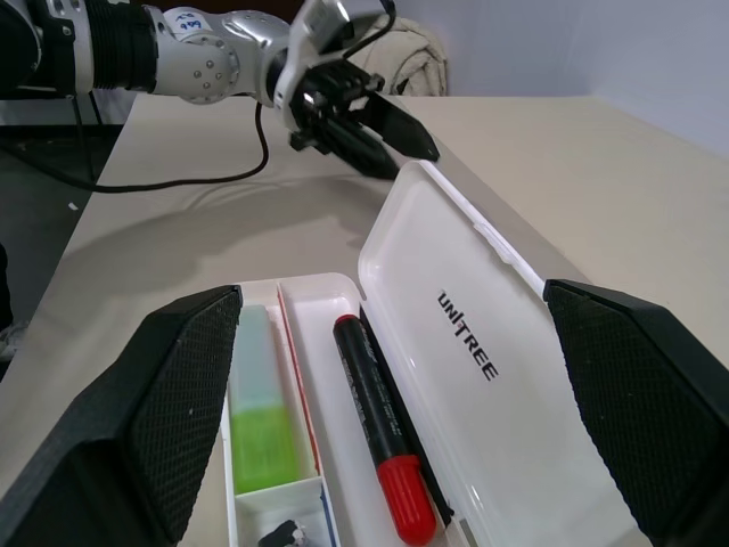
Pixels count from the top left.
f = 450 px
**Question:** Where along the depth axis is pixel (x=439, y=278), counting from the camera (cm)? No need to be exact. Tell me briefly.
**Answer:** Relative to the camera, pixel (x=439, y=278) sits at a depth of 24 centimeters.

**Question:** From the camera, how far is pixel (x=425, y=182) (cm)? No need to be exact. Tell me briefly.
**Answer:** Pixel (x=425, y=182) is at a depth of 26 centimeters.

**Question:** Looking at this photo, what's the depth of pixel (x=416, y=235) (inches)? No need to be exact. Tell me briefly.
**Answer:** The distance between the lens and pixel (x=416, y=235) is 10 inches.

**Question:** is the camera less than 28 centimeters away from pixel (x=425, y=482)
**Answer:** Yes

